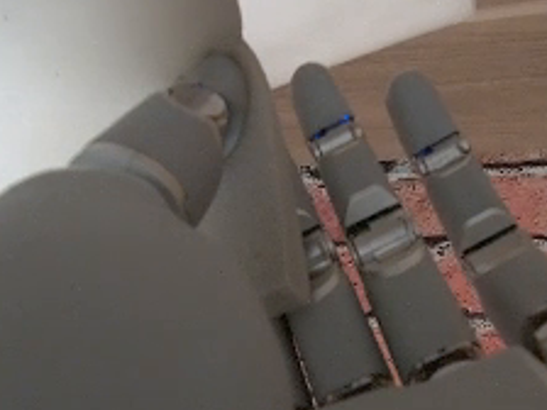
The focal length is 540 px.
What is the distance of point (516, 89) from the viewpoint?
1.411 ft

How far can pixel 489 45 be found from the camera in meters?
0.391

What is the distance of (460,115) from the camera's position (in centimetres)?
46.6

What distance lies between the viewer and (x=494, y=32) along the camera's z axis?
0.382m

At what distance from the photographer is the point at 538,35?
0.381 m

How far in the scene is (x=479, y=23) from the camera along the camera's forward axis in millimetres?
375

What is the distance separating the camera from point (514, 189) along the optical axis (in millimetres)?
498
